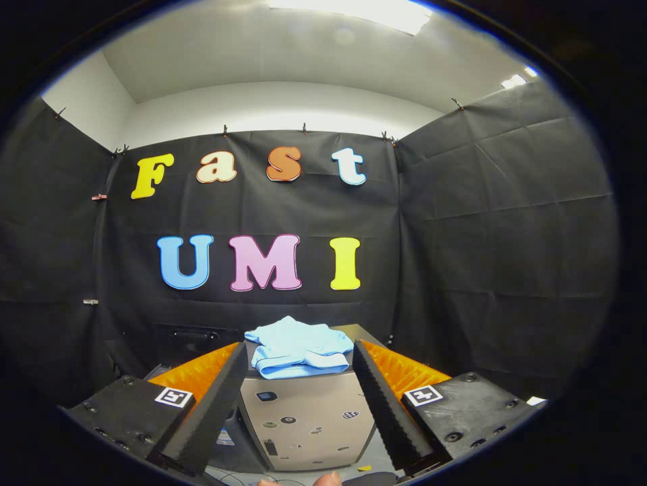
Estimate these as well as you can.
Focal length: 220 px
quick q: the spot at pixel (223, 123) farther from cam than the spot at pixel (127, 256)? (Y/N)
Y
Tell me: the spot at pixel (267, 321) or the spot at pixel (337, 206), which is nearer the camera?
the spot at pixel (267, 321)
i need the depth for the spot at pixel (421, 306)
roughly 1046 millimetres
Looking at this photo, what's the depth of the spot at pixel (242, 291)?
roughly 1028 millimetres
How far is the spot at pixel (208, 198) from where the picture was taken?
roughly 1041 millimetres
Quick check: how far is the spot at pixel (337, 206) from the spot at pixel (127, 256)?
roughly 1251 millimetres
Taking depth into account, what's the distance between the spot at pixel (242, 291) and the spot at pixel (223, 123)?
roughly 1392 millimetres
